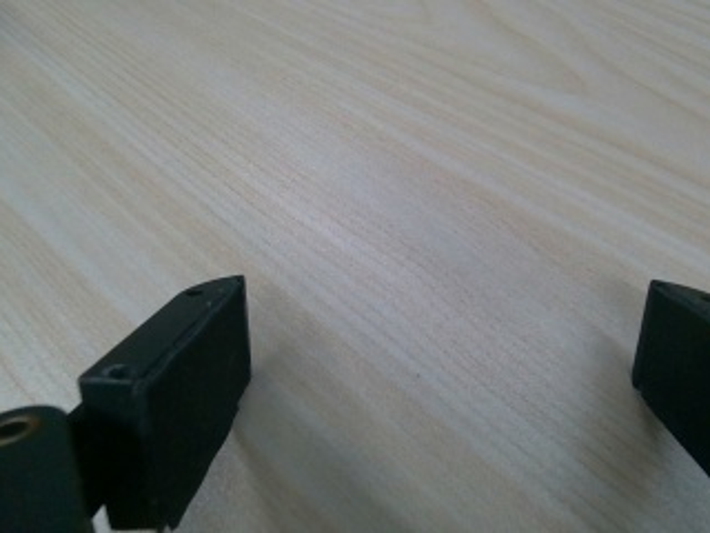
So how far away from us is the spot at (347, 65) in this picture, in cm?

Approx. 15.0 cm

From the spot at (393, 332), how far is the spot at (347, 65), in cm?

Approx. 8.9 cm

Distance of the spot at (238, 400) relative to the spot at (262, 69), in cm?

Approx. 10.3 cm

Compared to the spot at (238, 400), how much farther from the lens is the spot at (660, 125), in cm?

Approx. 3.2 cm

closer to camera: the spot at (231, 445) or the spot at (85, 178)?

The spot at (231, 445)

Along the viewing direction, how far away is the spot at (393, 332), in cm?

Approx. 10.7 cm

